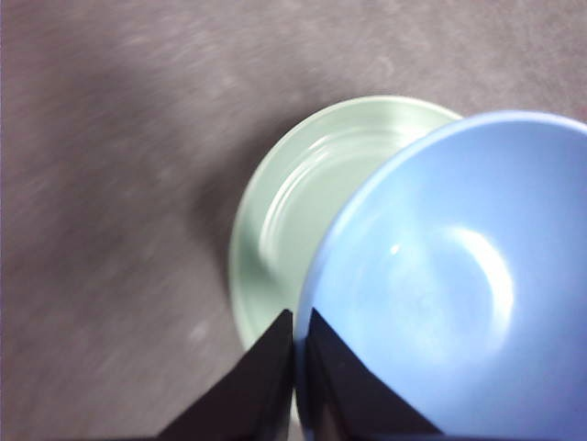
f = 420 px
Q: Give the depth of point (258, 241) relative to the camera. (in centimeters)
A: 23.1
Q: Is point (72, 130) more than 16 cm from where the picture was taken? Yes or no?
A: yes
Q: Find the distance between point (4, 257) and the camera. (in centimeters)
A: 21.5
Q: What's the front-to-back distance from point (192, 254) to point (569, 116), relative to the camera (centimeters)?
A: 8.7
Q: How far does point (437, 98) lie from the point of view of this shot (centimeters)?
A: 29.8
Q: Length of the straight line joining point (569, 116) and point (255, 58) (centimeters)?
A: 24.4
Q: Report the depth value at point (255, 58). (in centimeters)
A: 27.1
